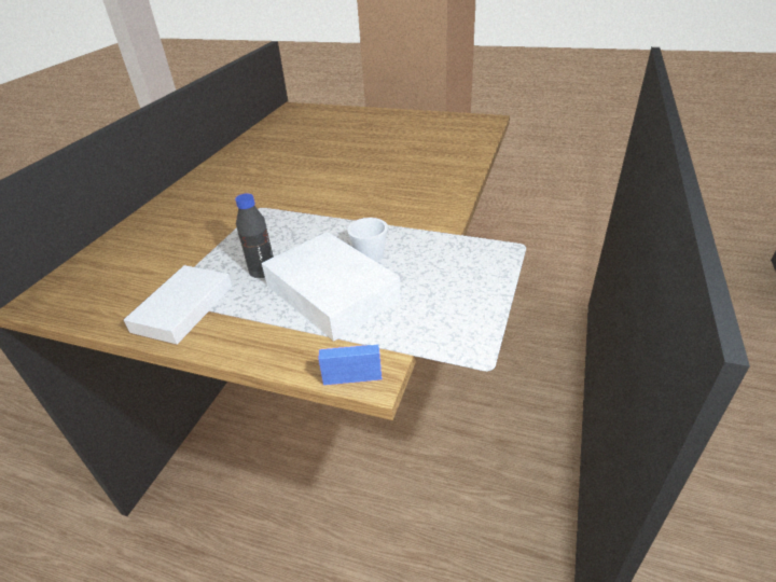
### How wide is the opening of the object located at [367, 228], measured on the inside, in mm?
63 millimeters

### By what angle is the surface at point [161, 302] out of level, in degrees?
0 degrees

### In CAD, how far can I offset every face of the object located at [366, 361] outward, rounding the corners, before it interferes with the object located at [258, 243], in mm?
277 millimeters

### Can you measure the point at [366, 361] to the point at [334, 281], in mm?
177 millimeters

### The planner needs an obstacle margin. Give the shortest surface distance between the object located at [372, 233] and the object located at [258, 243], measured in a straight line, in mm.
140 millimeters

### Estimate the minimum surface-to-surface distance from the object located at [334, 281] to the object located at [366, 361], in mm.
68 millimeters

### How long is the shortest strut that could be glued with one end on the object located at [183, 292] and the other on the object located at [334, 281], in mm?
65 millimeters

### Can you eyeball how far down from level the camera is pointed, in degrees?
38 degrees

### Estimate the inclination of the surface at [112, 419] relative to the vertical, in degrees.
0 degrees

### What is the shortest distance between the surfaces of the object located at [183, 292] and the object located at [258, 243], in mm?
40 millimeters

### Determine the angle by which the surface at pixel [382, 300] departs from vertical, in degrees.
0 degrees

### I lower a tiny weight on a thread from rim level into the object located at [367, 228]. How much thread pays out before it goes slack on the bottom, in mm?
60 millimeters

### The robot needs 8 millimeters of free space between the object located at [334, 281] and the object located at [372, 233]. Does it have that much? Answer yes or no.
yes

